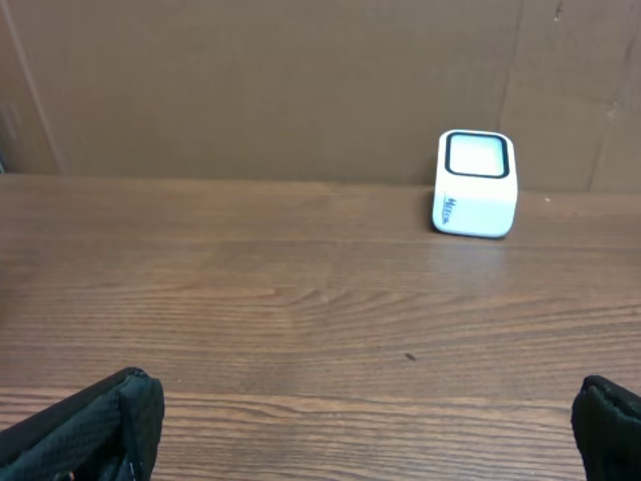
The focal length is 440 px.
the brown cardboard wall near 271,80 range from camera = 23.5 in
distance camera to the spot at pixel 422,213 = 21.2 in
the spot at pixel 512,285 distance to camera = 15.9 in
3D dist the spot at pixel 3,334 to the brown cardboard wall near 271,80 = 16.3 in
